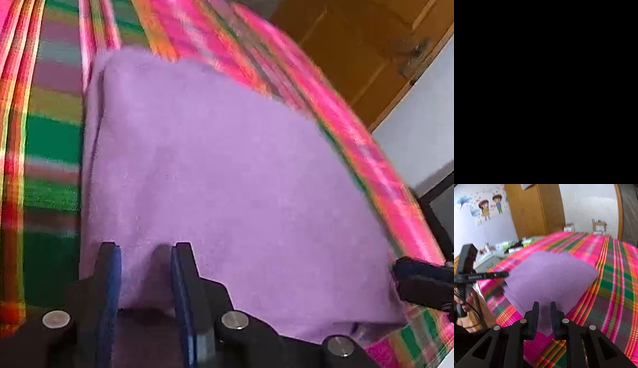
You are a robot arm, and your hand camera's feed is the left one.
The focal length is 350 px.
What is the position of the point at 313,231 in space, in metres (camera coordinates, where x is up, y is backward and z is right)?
(-0.024, -0.175, 0.045)

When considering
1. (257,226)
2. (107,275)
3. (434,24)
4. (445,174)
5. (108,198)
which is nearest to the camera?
(107,275)

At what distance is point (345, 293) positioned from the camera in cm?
16.6

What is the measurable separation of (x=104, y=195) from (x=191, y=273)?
54 millimetres

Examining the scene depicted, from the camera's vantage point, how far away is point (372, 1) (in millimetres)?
1280

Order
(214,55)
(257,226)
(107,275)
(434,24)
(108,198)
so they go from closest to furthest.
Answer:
1. (107,275)
2. (108,198)
3. (257,226)
4. (214,55)
5. (434,24)

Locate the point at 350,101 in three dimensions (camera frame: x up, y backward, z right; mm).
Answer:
(320, -1332, 513)

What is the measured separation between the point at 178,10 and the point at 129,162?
403mm

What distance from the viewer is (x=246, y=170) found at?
173mm

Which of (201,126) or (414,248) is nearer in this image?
(201,126)

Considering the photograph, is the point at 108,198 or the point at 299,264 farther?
the point at 299,264

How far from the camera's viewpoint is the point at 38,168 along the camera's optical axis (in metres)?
0.15

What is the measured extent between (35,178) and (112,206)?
0.178 feet

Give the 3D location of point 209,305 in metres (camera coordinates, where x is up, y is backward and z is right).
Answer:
(-0.030, -0.084, -0.003)

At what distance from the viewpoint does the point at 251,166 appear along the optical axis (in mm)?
177

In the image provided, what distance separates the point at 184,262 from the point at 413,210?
51.0 cm

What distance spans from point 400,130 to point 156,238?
1457 millimetres

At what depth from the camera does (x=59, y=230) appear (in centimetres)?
14.0

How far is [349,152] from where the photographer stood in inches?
18.23

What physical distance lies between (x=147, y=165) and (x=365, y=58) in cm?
139.2

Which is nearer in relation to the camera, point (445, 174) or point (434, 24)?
point (434, 24)

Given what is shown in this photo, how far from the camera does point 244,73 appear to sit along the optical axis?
1.363ft

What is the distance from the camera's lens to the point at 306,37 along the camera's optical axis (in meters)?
1.62
